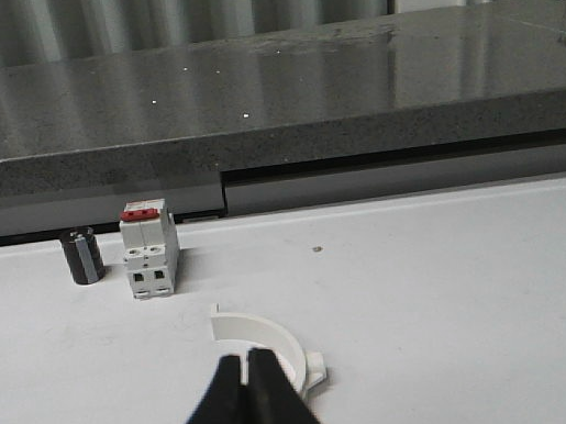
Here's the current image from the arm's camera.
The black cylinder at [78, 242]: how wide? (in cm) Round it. 3
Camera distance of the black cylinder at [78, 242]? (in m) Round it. 0.47
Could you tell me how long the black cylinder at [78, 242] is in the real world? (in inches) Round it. 2
